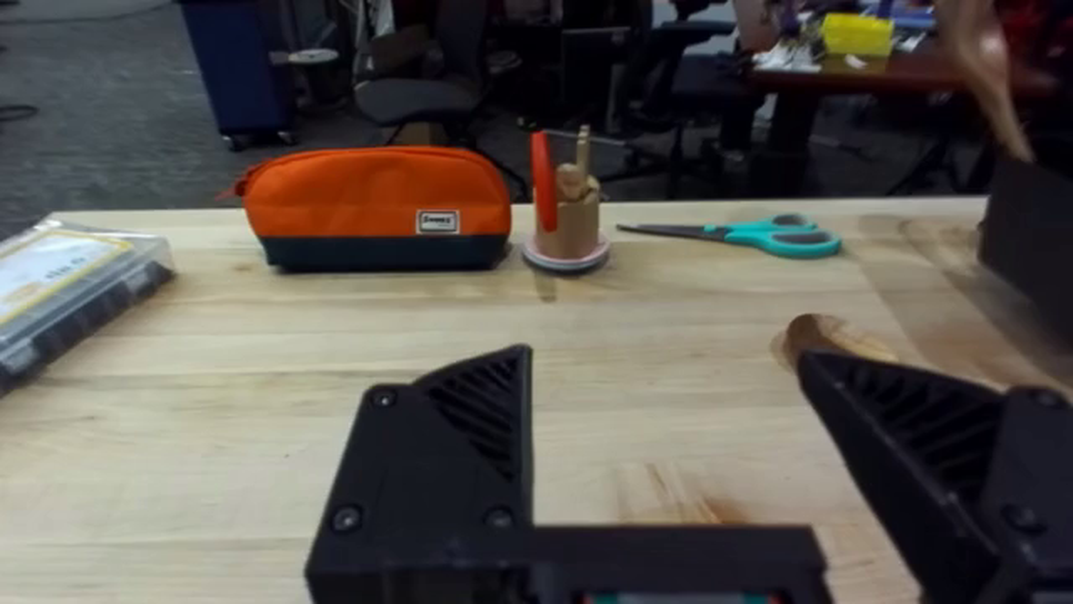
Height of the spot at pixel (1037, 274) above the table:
5.9 centimeters.
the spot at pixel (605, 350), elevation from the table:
0.0 centimeters.
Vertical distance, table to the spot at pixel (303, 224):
4.5 centimeters.
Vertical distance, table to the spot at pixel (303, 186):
7.5 centimeters.
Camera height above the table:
29.5 centimeters.
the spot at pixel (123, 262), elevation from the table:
3.1 centimeters.
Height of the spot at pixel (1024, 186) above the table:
11.1 centimeters.
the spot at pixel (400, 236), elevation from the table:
3.3 centimeters.
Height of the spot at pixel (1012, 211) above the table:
8.8 centimeters.
